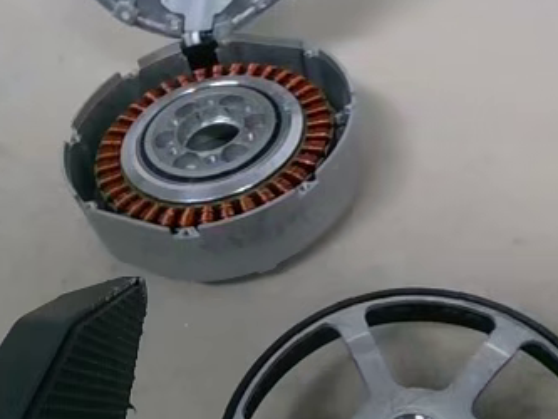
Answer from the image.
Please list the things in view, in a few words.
Motor housing with copper coils, spoked metal wheel-like part, black ridged gripper finger, pale surface
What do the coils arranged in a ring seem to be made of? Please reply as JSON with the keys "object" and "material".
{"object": "coils", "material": "copper wire"}
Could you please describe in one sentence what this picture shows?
An open grey metal motor housing with a ring of copper windings sits on a pale surface, with a spoked wheel-like part at the lower right and a black ridged gripper finger at the lower left.
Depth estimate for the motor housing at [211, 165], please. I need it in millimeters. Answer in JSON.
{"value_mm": 194}
